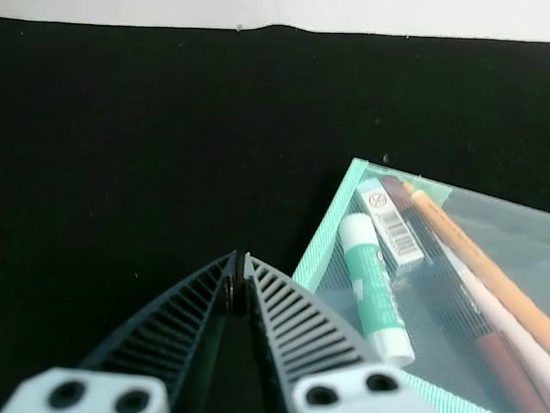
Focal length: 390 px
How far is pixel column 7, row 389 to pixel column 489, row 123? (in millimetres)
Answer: Around 357 millimetres.
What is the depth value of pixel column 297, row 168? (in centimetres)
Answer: I'd say 28.6 centimetres.
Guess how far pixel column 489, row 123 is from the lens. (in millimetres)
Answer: Roughly 297 millimetres.
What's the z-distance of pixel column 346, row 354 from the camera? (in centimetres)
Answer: Maybe 8.8 centimetres.
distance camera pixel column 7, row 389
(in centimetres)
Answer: Maybe 20.4 centimetres.
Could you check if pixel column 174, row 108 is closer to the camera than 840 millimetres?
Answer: Yes
